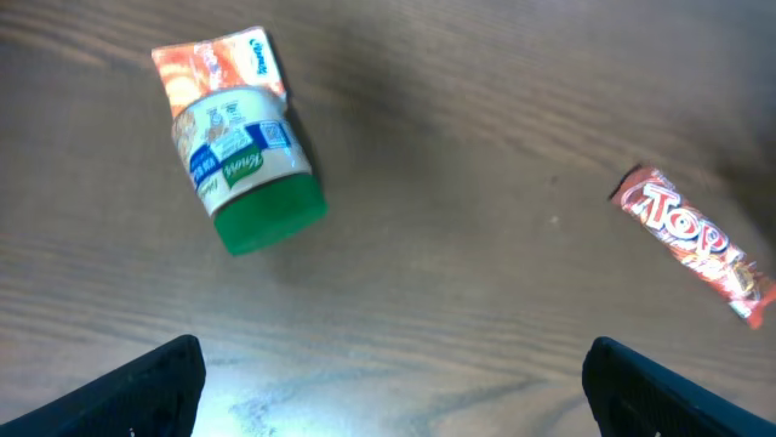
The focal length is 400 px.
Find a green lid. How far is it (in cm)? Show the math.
Position in the image: (270, 213)
Edge pixels: (219, 236), (319, 189)
Apparent span = √((319 − 219)² + (236 − 189)²) = 110 px
Physical span ≈ 6.3 cm
Depth = focal length × physical span ÷ apparent span = 400 × 6.3 ÷ 110 = 22.9 cm
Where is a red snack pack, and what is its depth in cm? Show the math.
Position in the image: (648, 198)
Edge pixels: (681, 262), (715, 225)
Apparent span = √((715 − 681)² + (262 − 225)²) = 50 px
Physical span ≈ 4.4 cm
Depth = focal length × physical span ÷ apparent span = 400 × 4.4 ÷ 50 = 35.2 cm
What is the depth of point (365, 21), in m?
0.32
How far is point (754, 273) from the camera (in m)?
0.36
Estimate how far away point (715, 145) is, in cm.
38.6
